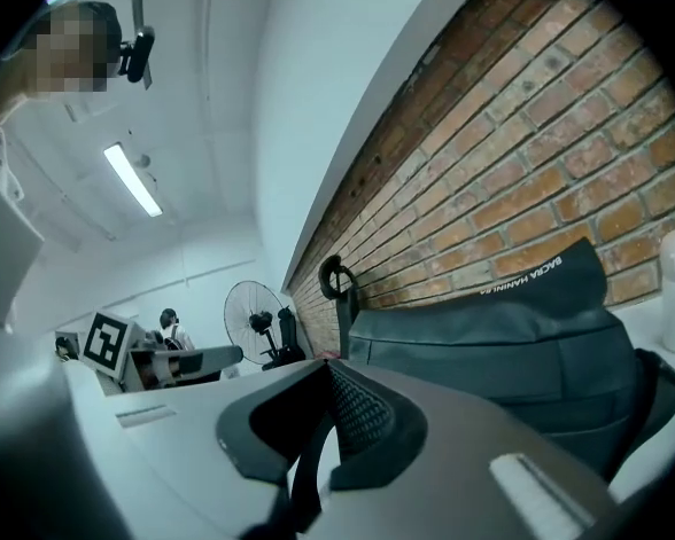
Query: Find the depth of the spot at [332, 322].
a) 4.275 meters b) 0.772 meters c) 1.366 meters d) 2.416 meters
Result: c
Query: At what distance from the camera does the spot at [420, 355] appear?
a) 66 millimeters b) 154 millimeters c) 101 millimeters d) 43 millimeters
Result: b
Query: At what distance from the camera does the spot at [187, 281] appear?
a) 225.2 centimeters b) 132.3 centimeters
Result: a
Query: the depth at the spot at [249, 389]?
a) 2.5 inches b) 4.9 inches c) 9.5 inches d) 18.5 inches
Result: a
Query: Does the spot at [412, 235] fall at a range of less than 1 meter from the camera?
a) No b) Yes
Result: b
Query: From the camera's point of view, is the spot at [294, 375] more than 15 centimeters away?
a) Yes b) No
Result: b
